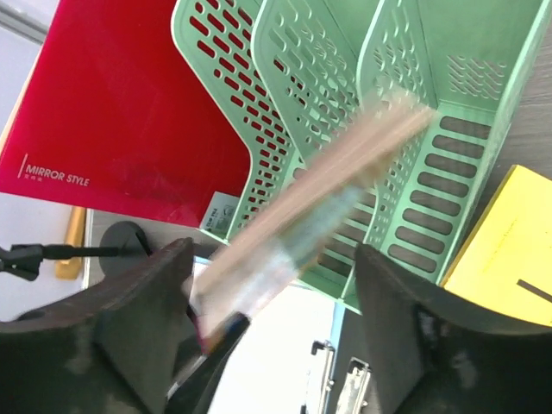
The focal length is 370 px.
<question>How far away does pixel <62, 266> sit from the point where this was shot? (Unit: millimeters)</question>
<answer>~720mm</answer>
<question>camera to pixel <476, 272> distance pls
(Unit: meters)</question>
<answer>~0.333m</answer>
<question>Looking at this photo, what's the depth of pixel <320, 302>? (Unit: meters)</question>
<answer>~0.462m</answer>
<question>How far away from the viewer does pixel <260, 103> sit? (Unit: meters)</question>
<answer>~0.434m</answer>
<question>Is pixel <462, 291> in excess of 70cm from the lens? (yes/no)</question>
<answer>No</answer>
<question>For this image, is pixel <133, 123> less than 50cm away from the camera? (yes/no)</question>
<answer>Yes</answer>
